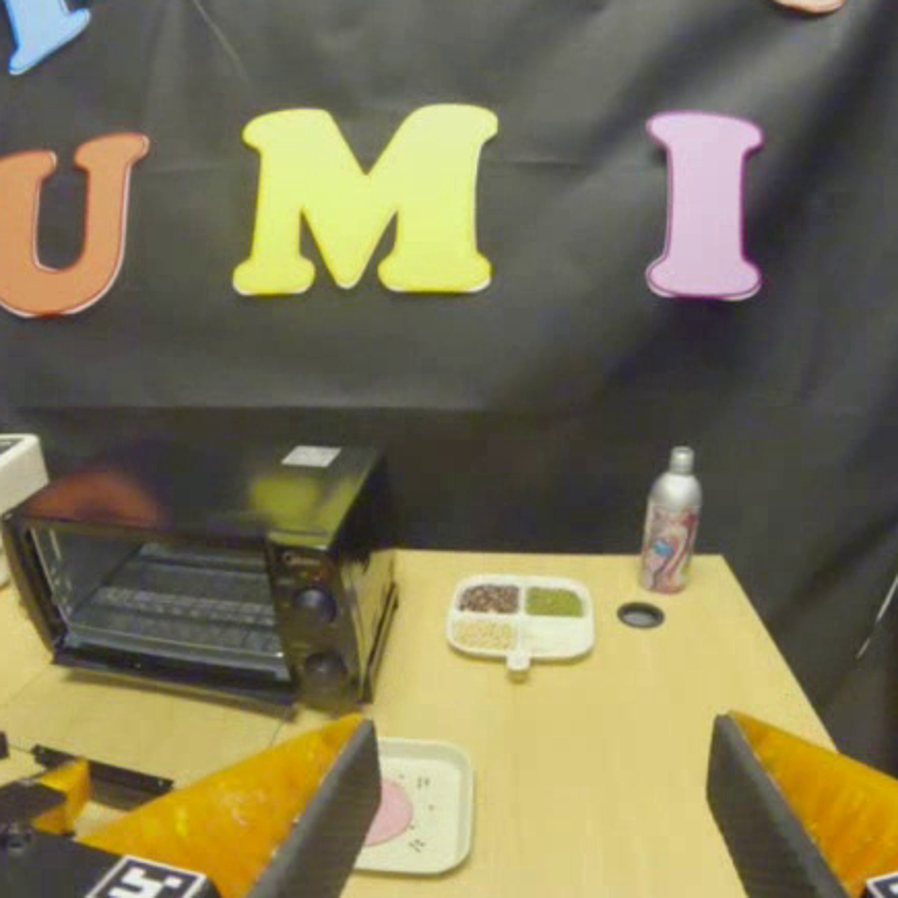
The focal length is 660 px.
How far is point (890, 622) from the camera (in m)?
1.053
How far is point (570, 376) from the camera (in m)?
0.902
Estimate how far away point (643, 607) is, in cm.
73.0
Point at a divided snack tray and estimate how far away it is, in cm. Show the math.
Position in the image: (512, 618)
Edges: (446, 624), (593, 624)
Size in the image = 593 − 446 = 147 px
True size ≈ 15.5 cm
Depth = focal length × true size / size in the image = 660 × 15.5 / 147 = 69.6 cm
